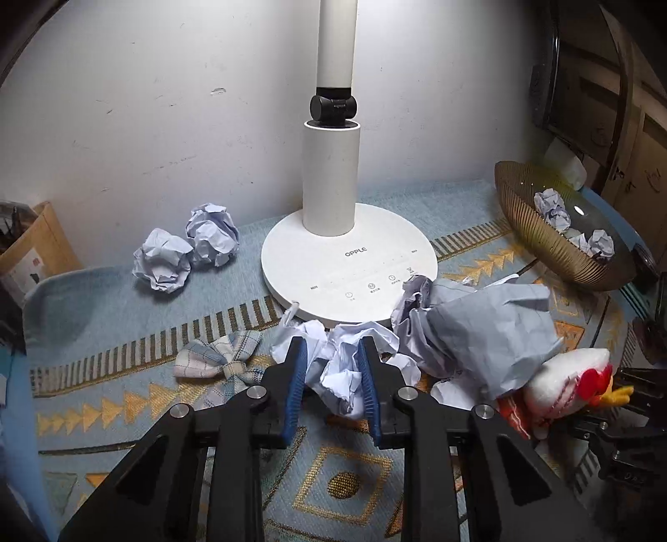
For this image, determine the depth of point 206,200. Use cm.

22.9 cm

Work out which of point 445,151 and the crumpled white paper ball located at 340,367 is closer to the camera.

The crumpled white paper ball located at 340,367

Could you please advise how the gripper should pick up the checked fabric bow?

Pinch it gently by its middle knot.

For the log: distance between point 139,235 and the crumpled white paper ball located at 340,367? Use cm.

24.2 cm

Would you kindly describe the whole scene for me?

A black two-fingered gripper reaches over a table covered with a blue patterned cloth, where crumpled paper is scattered about. A white stand with a round base is set near the wall, and a checked bow and a white plush toy with red and yellow parts lie nearby. On the right, a gold-coloured bowl holds more crumpled paper.

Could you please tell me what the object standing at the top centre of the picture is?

A white lamp stand with a round base.

